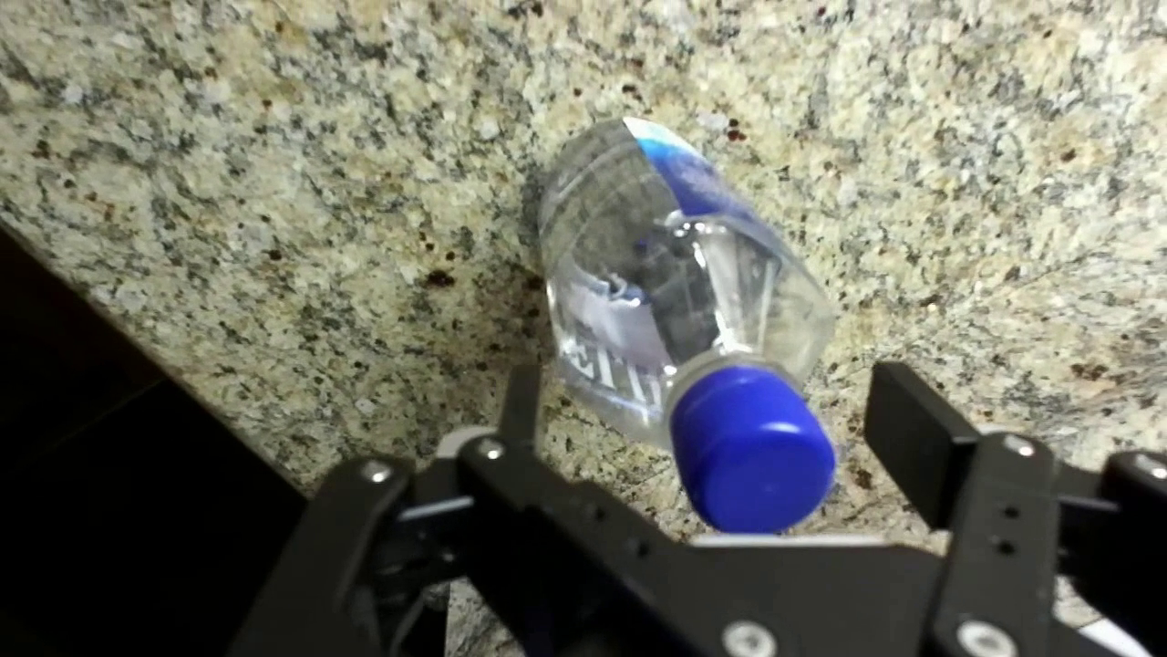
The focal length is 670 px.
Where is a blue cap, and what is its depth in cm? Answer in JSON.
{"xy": [751, 445], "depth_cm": 11.5}
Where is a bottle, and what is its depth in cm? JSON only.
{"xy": [695, 316], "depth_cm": 14.8}
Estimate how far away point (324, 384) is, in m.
0.312
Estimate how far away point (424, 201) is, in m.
0.276
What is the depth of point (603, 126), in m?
0.262
